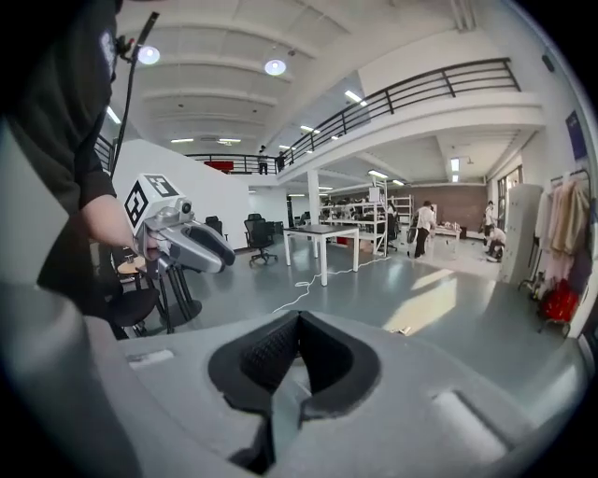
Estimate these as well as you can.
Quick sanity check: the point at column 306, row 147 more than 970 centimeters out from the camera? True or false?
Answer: false
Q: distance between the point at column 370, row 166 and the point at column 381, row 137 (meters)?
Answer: 2.36 meters
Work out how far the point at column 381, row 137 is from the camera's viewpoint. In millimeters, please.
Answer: 2168 millimeters
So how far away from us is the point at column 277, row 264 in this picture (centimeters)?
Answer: 286 centimeters
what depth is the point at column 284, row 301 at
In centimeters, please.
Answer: 162 centimeters
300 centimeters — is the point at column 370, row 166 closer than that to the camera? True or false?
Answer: false
